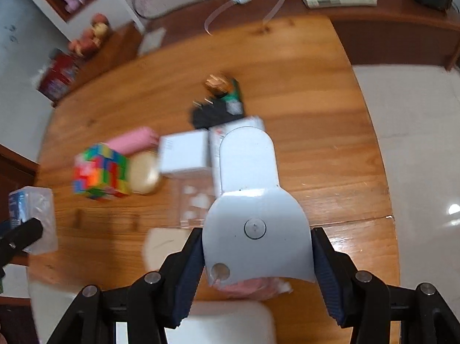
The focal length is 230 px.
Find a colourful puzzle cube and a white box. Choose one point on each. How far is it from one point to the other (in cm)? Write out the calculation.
Colourful puzzle cube: pixel (100, 168), depth ≈ 21.4 cm
White box: pixel (184, 157), depth ≈ 22.5 cm
Offset in the image plane ≈ 10.5 cm
Depth offset = 22.5 - 21.4 = 1.1 cm
Straight-line distance = √(offset in the image plane² + depth offset²) = √(10.5² + 1.1²) = 10.6 cm
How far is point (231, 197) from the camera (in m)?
0.107
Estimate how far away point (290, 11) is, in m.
0.725
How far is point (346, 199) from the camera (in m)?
0.206
